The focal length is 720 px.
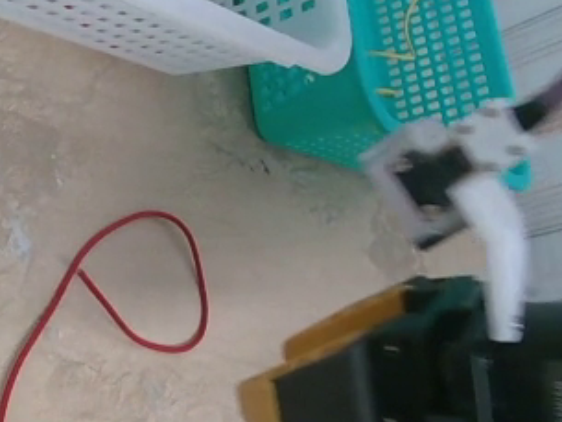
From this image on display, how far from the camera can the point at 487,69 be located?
0.644 meters

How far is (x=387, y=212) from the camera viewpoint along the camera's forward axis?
63.9 cm

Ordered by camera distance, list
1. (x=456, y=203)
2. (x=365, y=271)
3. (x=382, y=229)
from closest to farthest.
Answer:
(x=456, y=203) < (x=365, y=271) < (x=382, y=229)

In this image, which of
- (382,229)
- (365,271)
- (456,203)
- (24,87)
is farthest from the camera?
(382,229)

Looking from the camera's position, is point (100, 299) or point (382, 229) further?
point (382, 229)

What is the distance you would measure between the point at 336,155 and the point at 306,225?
2.25 inches

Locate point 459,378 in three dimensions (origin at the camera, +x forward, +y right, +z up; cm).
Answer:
(22.6, 5.3, -5.1)

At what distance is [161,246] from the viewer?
40.3cm

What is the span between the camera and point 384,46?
684 mm

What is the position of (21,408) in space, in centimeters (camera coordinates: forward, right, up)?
(30.3, -11.5, -8.8)

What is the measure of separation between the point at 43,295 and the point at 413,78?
17.24 inches

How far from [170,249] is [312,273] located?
14.1 centimetres

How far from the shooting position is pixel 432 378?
0.771ft

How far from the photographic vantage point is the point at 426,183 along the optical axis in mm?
246

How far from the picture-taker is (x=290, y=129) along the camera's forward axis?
1.607 feet

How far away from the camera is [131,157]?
0.403 metres

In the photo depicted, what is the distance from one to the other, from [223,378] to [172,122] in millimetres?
157

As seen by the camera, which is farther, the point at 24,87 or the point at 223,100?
the point at 223,100

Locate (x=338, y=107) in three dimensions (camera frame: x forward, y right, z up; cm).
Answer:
(44.3, 3.3, 6.1)

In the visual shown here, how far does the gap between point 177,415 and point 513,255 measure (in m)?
0.208

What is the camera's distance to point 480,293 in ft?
0.896

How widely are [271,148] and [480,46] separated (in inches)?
9.37

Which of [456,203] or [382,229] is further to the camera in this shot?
[382,229]
